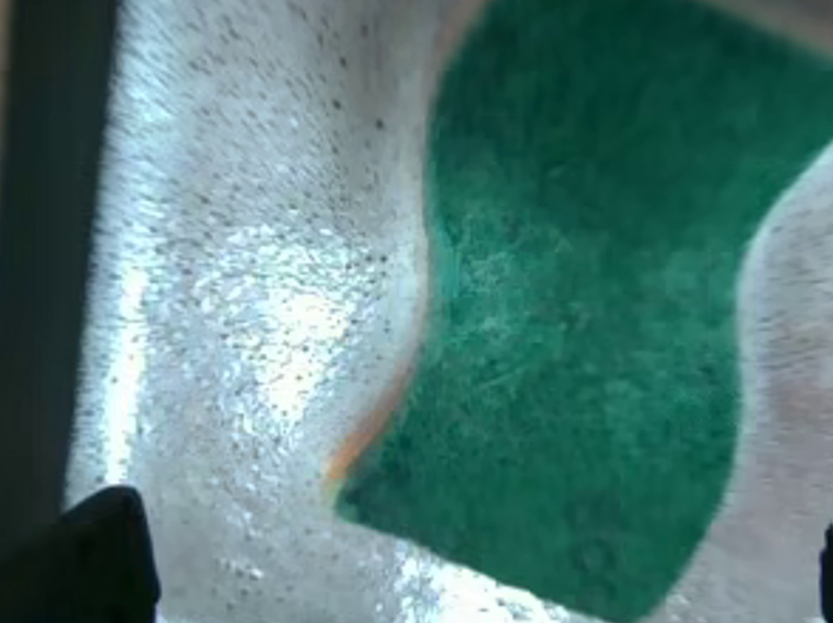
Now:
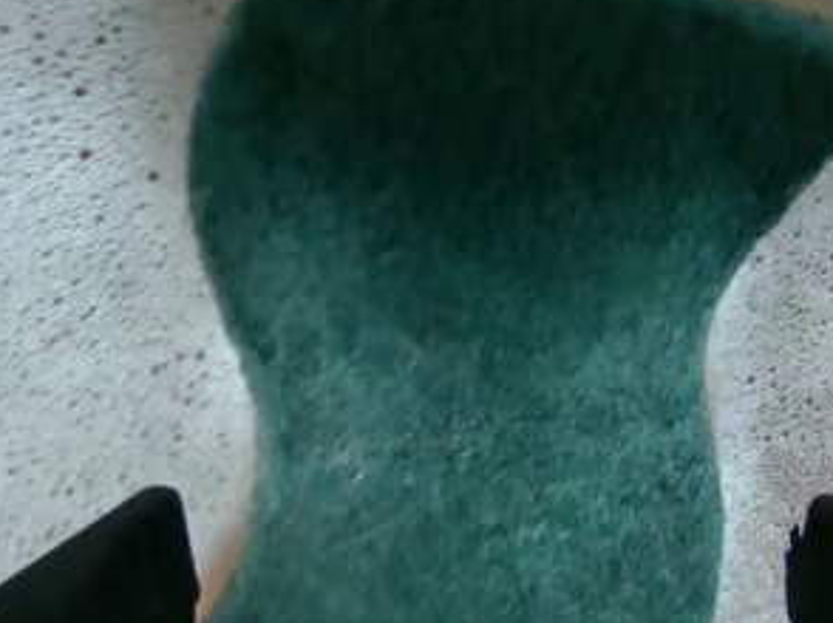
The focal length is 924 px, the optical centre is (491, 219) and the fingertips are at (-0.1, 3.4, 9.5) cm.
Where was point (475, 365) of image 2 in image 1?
[600, 251]
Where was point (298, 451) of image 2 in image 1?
[461, 316]
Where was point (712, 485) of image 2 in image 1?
[737, 377]
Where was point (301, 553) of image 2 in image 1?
[450, 392]
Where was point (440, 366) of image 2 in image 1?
[576, 251]
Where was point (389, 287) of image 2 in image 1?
[552, 194]
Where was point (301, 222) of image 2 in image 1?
[501, 145]
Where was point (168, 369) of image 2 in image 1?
[358, 267]
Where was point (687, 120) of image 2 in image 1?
[748, 103]
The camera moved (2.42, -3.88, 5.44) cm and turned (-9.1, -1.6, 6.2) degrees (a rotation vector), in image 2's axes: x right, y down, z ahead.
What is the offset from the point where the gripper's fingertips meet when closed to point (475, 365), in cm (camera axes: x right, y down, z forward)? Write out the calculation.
Match in image 1: (600, 251)
Lens distortion: small
Without the rotation = (600, 251) rotated by (9.1, 1.6, -6.2) degrees = (622, 90)
Disparity in y = 90 - 365 = -275 px
Pixels from centre = 90 - 219 = -129 px
Depth = (focal length * move down - pixels from centre * move ahead) / disparity = (924 * (-3.88) - (-129) * 5.44) / (-275) = (-3585.12 - (-701.76)) / (-275) = -2883.36 / (-275) = 10.5 cm
Right of the camera = (x - centre x) * depth / focal length = (475 - 491) * 10.5 / 924 = -0.2 cm
Down from the camera = (y - centre y) * depth / focal length = (365 - 219) * 10.5 / 924 = 1.7 cm
Offset = (right, down, depth) - fingertips = (-0.2, 1.7, 10.5) - (-0.1, 3.4, 9.5) = (-0.1, -1.7, 1.0) cm
Between the fingers? no
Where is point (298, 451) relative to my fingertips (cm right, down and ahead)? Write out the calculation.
Match in image 1: (461, 316)
Lens distortion: small
Without the rotation = (461, 316) rotated by (9.1, 1.6, -6.2) degrees = (490, 170)
Disparity in y = 170 - 451 = -281 px
Pixels from centre = 170 - 219 = -49 px
Depth = (focal length * move down - pixels from centre * move ahead) / disparity = (924 * (-3.88) - (-49) * 5.44) / (-281) = (-3585.12 - (-266.56)) / (-281) = -3318.56 / (-281) = 11.8 cm
Right of the camera = (x - centre x) * depth / focal length = (298 - 491) * 11.8 / 924 = -2.5 cm
Down from the camera = (y - centre y) * depth / focal length = (451 - 219) * 11.8 / 924 = 3.0 cm
Offset = (right, down, depth) - fingertips = (-2.5, 3.0, 11.8) - (-0.1, 3.4, 9.5) = (-2.4, -0.4, 2.3) cm
Between the fingers? no
